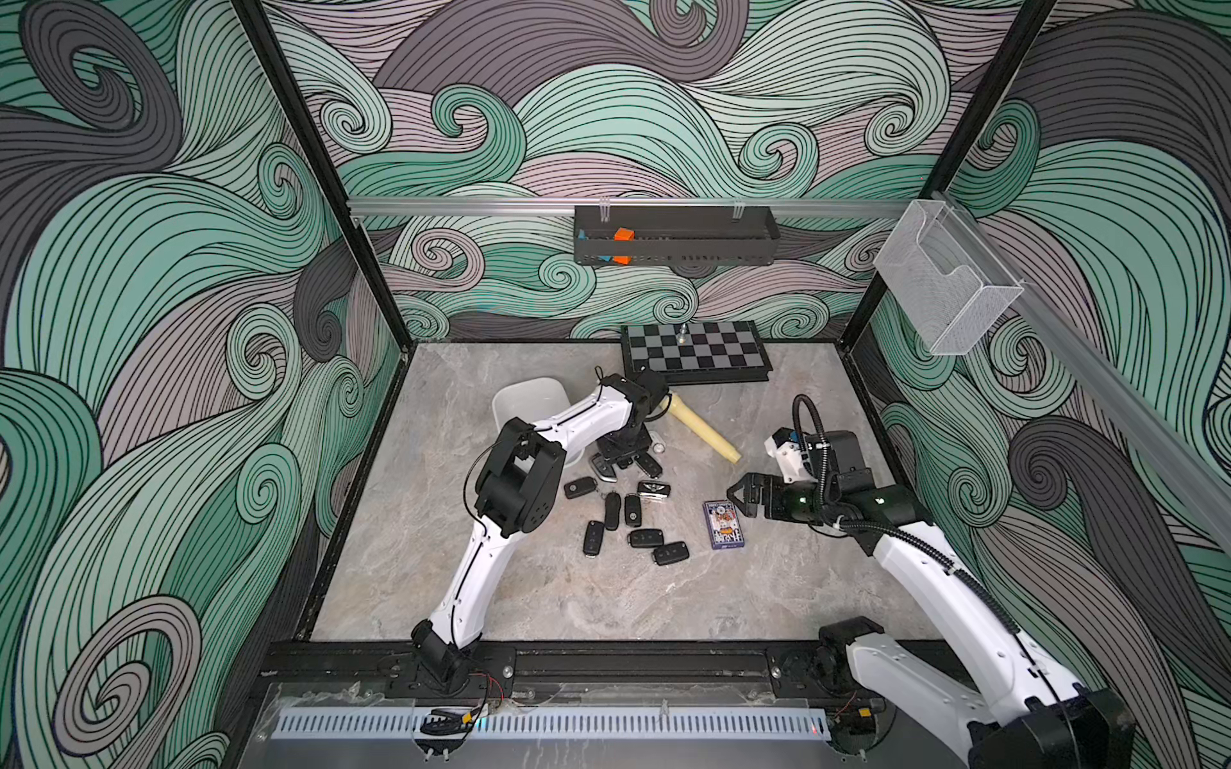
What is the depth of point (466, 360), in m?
1.20
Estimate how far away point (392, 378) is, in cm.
121.7
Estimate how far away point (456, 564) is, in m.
0.87
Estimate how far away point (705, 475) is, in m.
0.99
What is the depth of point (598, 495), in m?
0.95
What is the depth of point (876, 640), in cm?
63.0
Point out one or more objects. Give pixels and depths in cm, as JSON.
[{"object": "black VW key fob", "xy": [586, 485], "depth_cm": 95.9}, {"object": "black plain key fob", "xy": [613, 500], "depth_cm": 93.6}, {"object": "black Bentley key fob", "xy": [647, 488], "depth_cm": 95.2}, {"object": "white perforated cable duct", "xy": [653, 724], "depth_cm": 70.7}, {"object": "black VW flip key", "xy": [634, 508], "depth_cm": 92.5}, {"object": "black silver chessboard", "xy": [667, 353], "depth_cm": 116.4}]
